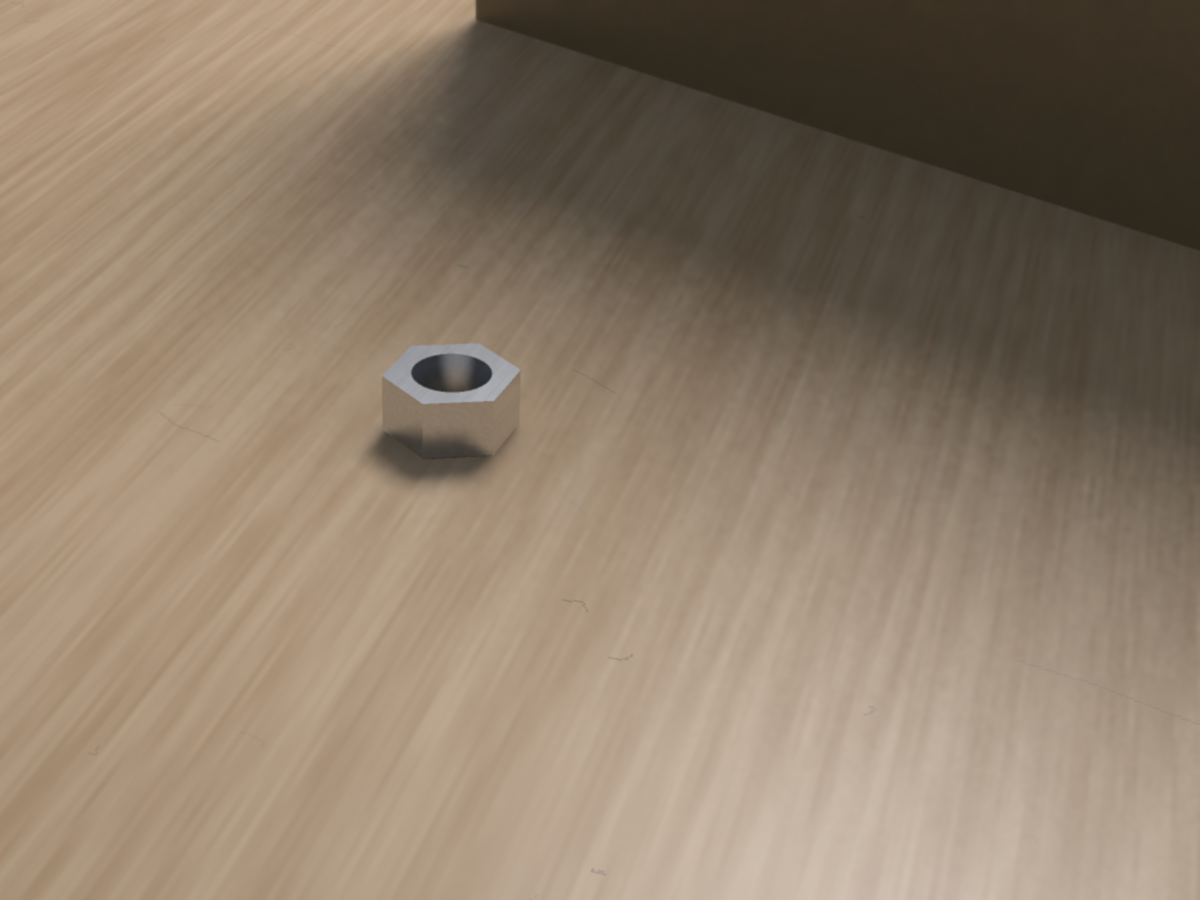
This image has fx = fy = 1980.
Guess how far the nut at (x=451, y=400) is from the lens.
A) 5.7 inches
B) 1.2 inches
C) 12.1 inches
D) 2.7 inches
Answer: C
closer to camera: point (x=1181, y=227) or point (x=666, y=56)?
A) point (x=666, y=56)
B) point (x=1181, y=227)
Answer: B
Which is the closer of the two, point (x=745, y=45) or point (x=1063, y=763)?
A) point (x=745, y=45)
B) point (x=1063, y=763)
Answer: B
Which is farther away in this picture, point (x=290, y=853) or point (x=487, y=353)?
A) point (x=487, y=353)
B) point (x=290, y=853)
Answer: A
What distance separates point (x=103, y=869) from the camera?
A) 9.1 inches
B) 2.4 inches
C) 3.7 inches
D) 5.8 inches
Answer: A
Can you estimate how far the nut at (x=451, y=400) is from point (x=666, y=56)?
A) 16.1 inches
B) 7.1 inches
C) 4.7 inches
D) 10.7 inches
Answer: B
